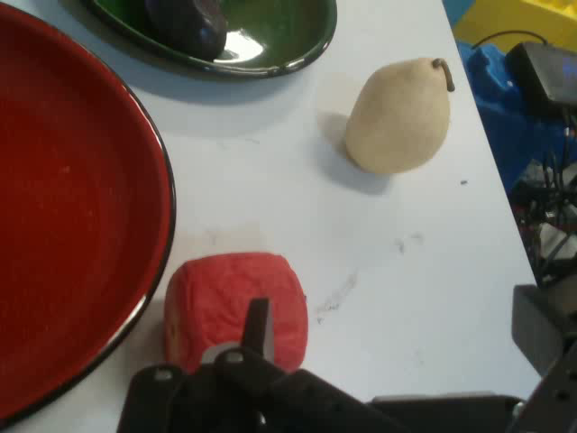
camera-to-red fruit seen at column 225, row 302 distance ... 24.8 cm
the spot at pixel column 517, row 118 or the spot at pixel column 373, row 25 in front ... the spot at pixel column 373, row 25
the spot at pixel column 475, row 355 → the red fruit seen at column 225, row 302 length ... 21.5 cm
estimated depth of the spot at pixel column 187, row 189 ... 34.4 cm
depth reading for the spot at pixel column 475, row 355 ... 38.1 cm
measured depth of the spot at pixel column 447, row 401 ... 11.1 cm
